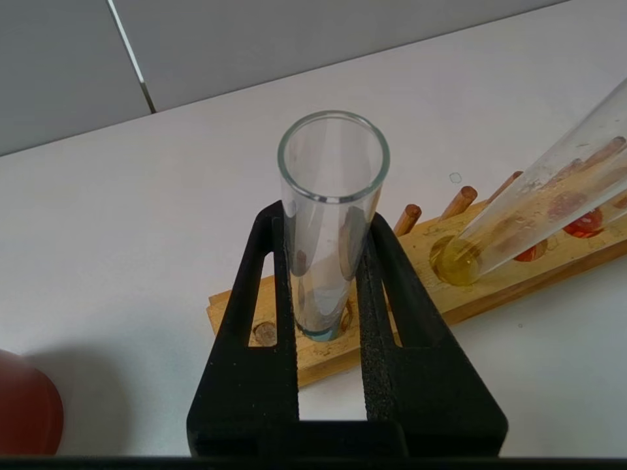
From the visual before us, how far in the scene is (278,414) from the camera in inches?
2.73

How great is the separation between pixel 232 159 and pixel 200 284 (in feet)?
0.31

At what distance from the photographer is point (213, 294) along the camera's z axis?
259mm

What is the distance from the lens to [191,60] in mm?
286

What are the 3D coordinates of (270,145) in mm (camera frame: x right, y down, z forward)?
(-33, -66, 308)

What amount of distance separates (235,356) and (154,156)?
0.26m

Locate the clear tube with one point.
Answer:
[332, 157]

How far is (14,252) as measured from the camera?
0.860ft

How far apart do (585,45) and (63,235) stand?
0.44 meters

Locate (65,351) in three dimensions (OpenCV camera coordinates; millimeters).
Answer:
(-147, 69, 238)

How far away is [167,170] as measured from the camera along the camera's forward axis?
295 mm

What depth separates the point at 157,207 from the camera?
0.28 meters

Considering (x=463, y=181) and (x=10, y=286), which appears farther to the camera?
(x=463, y=181)

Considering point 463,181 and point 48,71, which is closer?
point 48,71

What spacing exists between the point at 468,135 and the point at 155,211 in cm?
23.4

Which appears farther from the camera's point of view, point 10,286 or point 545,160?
point 10,286

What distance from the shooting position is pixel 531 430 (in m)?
0.24

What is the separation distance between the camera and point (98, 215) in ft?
0.91
